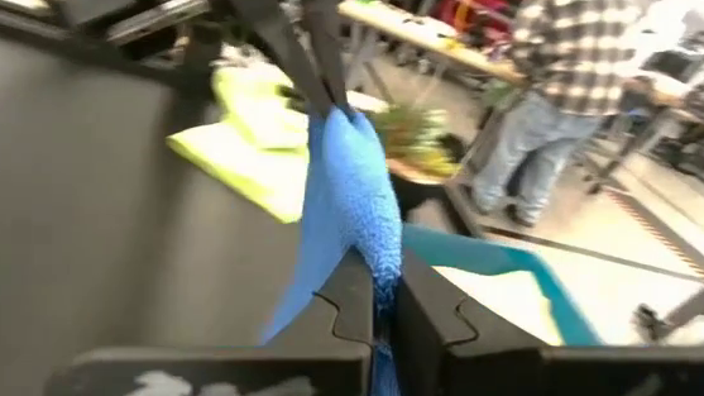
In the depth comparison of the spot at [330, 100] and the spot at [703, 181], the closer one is the spot at [330, 100].
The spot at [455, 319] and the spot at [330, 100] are 0.16 meters apart.
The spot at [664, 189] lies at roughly 4.04 meters from the camera.
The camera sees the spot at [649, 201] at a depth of 3.70 meters.
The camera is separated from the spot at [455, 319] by 0.07 meters.
